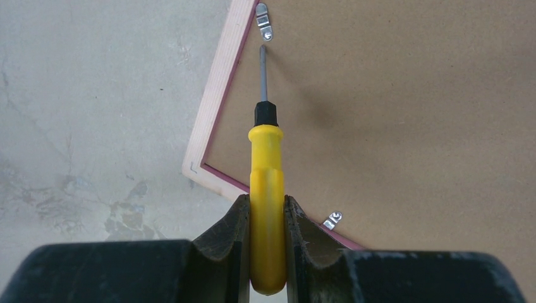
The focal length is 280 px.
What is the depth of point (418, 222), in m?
0.192
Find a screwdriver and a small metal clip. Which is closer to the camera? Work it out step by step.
Screwdriver: pixel (265, 158), depth: about 12.5 cm
Small metal clip: pixel (263, 20), depth: about 18.6 cm
Depths: 12.5 < 18.6
Answer: screwdriver
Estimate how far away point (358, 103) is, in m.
0.180
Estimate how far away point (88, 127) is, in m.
0.270
